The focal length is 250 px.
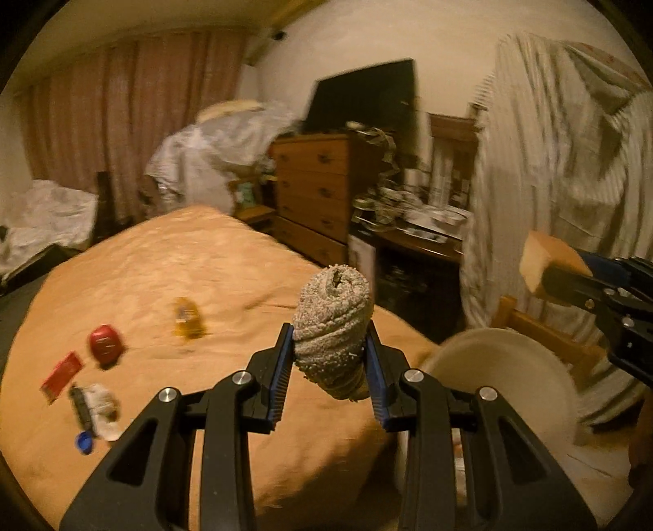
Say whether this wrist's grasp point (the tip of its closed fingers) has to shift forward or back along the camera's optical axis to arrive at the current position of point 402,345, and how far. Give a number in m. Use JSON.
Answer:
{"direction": "forward", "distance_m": 0.221}

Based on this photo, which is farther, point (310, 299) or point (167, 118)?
point (167, 118)

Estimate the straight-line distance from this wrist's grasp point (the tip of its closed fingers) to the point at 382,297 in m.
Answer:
1.10

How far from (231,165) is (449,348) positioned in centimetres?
192.7

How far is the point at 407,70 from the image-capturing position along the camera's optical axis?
103.6 cm

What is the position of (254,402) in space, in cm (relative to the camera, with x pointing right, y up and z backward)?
(-2.3, -4.1, -6.8)

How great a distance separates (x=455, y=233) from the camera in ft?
2.98

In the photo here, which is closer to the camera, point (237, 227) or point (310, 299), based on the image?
point (310, 299)

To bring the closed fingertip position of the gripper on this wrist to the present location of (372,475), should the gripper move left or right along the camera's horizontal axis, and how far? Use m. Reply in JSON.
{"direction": "right", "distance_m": 0.049}

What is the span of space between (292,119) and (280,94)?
0.51 m

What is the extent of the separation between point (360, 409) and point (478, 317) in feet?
2.19

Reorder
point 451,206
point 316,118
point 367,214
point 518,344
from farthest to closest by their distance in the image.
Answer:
point 316,118 → point 367,214 → point 451,206 → point 518,344

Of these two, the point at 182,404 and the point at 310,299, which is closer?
the point at 182,404

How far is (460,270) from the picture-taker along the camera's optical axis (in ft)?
2.59

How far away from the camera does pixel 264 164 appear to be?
1835 mm

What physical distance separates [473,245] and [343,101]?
4.239 feet

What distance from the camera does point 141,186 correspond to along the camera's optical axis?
1761 millimetres

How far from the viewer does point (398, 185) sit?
3.956 feet

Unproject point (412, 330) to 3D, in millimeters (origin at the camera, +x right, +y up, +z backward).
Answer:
(135, -95, -378)

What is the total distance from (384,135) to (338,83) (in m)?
0.77

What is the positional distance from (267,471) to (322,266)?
1.49 metres

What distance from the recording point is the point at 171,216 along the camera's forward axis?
3.589 ft

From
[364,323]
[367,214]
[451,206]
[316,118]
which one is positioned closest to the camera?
[364,323]

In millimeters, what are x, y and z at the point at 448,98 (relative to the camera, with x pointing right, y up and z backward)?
(630, 908, -969)

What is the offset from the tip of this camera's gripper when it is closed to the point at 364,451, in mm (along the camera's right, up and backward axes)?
(42, -174, -103)

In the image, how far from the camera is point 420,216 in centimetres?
104.3

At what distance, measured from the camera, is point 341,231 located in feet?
4.49
